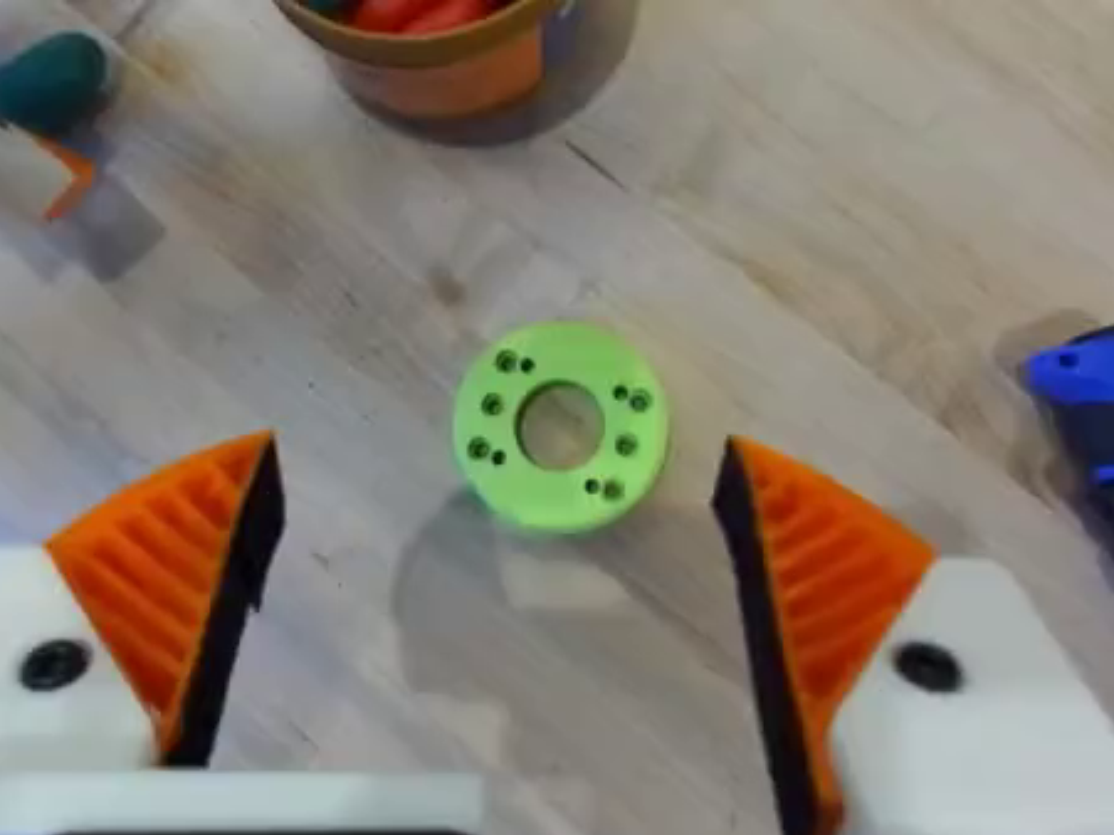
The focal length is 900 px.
How wide should I open the fingers to get around the flat green disc? Round it. Don't use digits. nine centimetres
